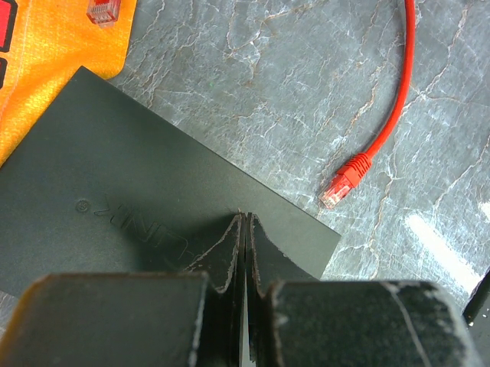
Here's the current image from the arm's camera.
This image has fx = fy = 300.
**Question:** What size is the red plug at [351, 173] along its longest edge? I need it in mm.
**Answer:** 44 mm

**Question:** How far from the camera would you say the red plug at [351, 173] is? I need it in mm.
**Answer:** 195 mm

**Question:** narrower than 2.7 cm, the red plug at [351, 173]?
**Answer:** Yes

